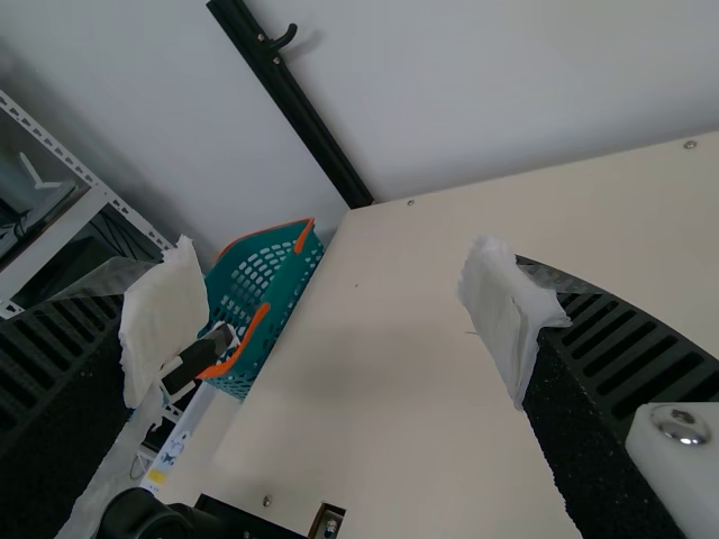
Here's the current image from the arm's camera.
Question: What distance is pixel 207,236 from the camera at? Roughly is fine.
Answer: 56 in

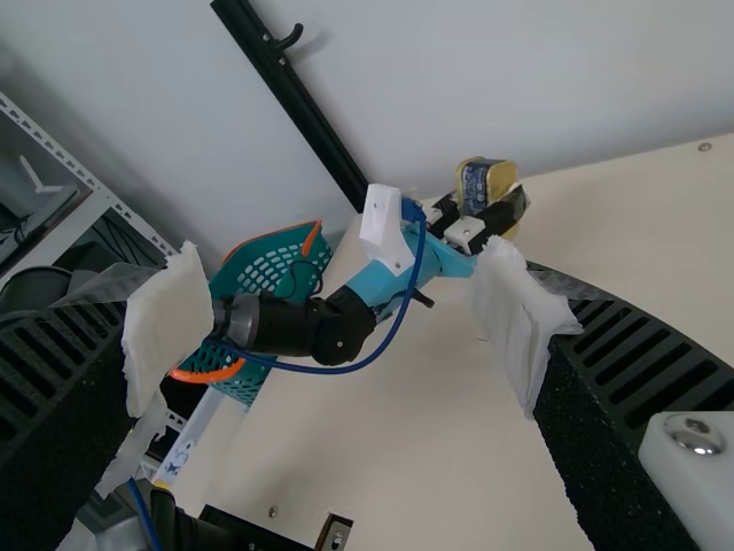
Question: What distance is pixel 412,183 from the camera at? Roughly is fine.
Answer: 36 in

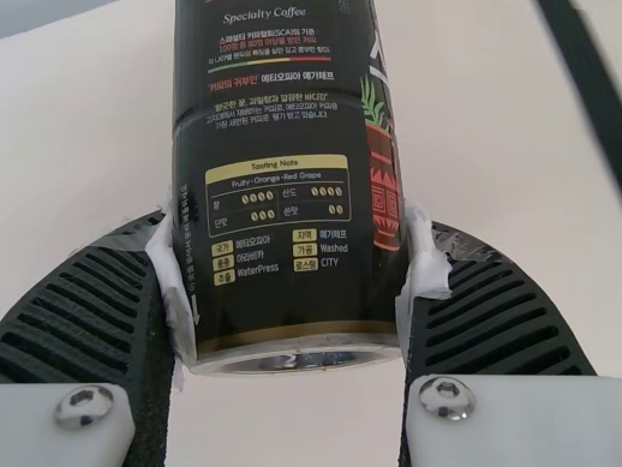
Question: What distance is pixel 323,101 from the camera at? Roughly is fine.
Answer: 4 in

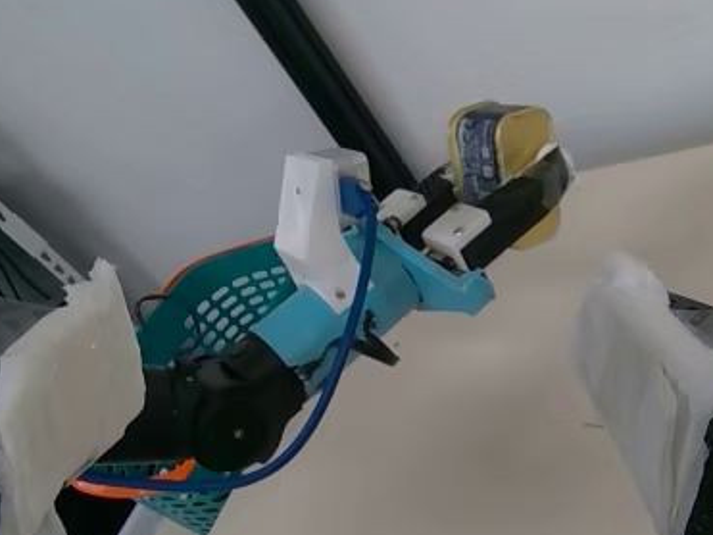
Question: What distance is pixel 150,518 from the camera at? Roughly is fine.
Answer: 45 in

